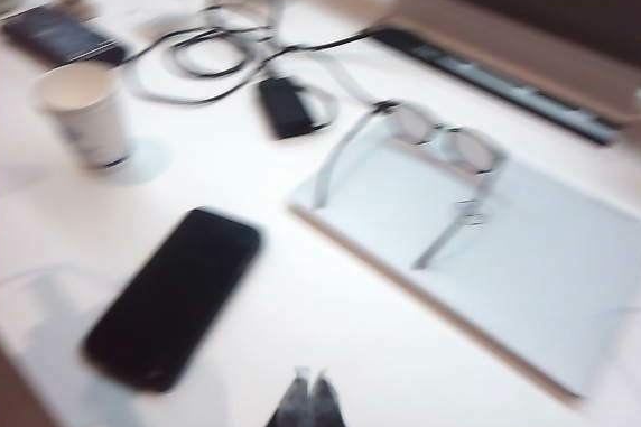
Along whichever side is longest, how long is the black phone at pixel <142, 342>, in centimeters? Write numbers in words.
Sixteen centimetres
distance from camera to the black phone at pixel <142, 342>, in centimeters? Write numbers in words.
Thirty-nine centimetres
